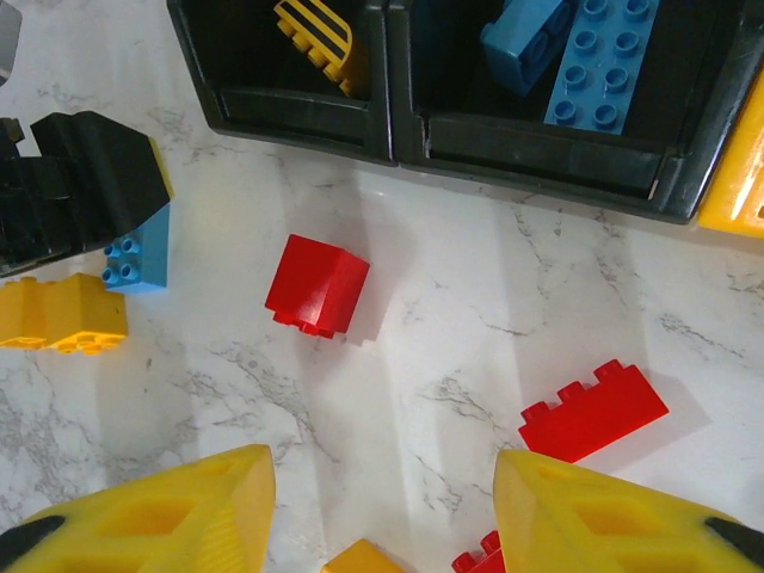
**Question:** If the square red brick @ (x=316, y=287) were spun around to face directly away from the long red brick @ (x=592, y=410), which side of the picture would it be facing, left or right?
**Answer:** left

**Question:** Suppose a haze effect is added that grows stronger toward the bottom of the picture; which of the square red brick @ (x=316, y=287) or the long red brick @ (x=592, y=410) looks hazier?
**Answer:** the long red brick

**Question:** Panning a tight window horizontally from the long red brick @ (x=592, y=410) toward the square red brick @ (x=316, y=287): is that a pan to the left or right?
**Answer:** left

